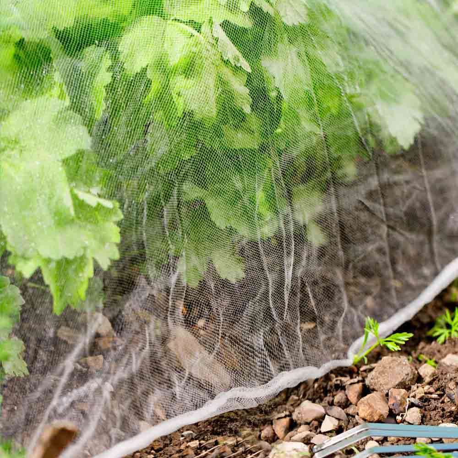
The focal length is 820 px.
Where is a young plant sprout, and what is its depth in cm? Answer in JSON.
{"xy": [382, 342], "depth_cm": 63.6}
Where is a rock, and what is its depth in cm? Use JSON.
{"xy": [391, 374], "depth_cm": 64.1}
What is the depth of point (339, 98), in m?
0.63
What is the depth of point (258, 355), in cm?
60.8
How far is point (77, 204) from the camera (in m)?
0.53
